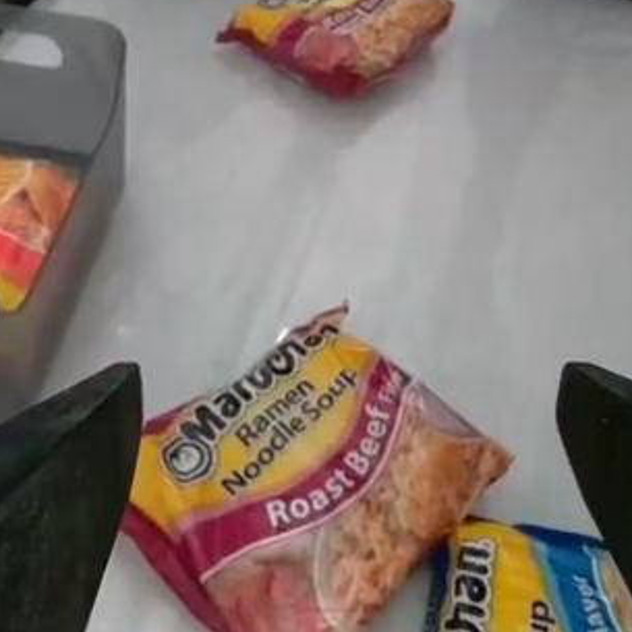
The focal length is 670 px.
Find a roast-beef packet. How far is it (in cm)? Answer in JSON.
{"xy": [311, 465], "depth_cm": 24.1}
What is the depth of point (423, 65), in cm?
46.8
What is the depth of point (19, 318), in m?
0.254
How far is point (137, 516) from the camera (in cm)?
23.4
